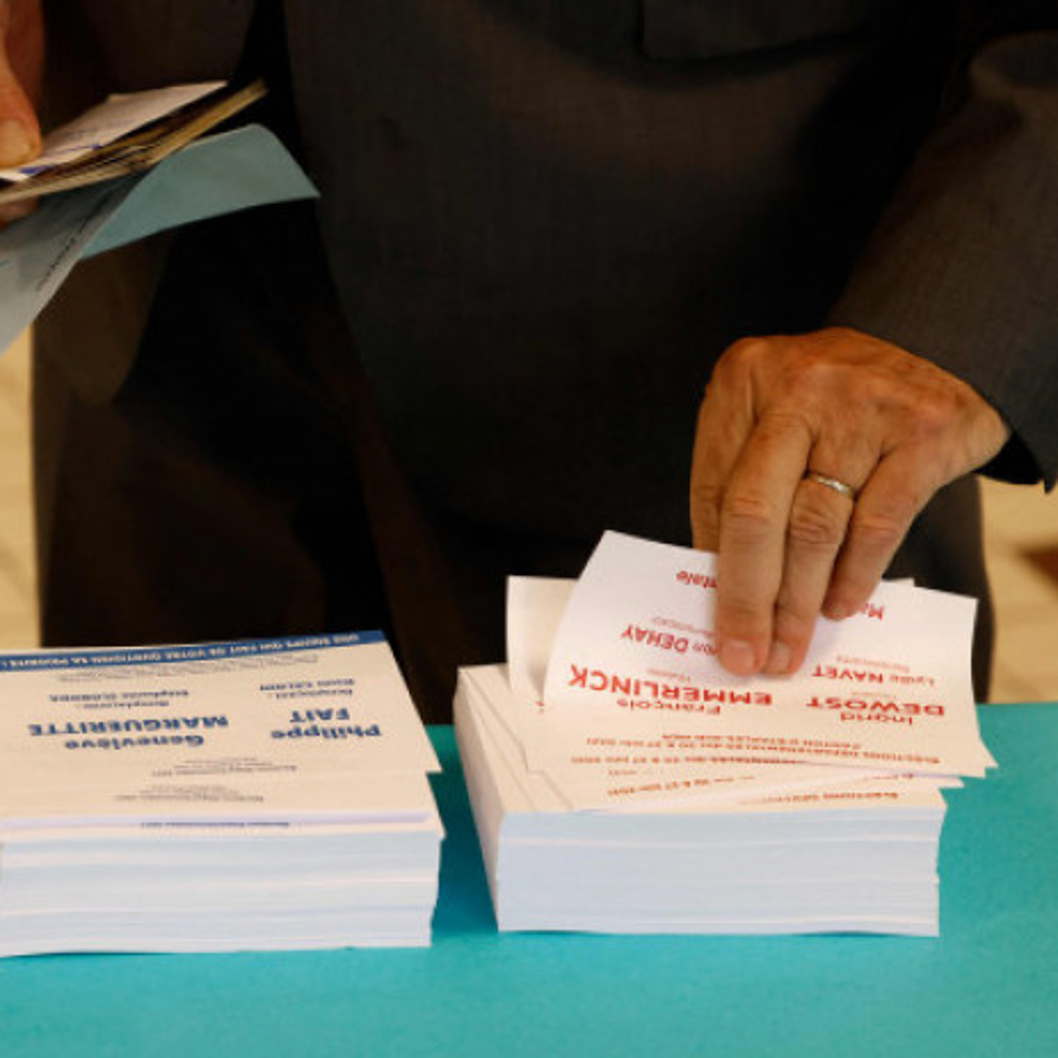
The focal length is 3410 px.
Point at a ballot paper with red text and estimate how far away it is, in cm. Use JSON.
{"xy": [748, 720], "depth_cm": 108.0}
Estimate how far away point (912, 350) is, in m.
1.13
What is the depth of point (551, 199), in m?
1.26
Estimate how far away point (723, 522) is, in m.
1.09
